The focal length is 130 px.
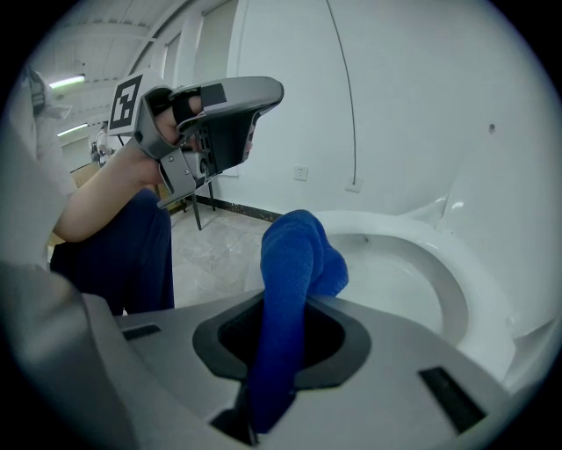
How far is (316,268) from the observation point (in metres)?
0.105

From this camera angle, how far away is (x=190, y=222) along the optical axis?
100.3cm

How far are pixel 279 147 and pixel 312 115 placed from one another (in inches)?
11.10

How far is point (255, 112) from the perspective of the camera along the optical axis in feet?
0.375

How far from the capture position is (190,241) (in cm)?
80.8

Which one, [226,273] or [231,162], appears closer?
[231,162]

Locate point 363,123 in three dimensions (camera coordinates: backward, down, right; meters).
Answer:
(-0.537, -0.544, 0.433)

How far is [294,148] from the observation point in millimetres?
766

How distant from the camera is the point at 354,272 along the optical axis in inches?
10.96

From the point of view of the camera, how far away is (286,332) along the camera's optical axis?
0.070m

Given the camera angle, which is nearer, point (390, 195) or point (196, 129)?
point (196, 129)

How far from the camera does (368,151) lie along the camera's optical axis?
23.65 inches

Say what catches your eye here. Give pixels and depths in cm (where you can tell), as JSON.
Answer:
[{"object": "seat", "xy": [461, 295]}, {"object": "cloth", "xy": [294, 263], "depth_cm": 9.1}]

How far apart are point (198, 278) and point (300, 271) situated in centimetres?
69.5

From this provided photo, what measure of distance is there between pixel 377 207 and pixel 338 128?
0.524 m

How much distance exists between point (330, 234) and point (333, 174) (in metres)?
0.652

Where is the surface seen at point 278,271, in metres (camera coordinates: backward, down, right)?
(-0.088, 0.032, -0.003)

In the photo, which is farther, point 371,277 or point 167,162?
point 371,277
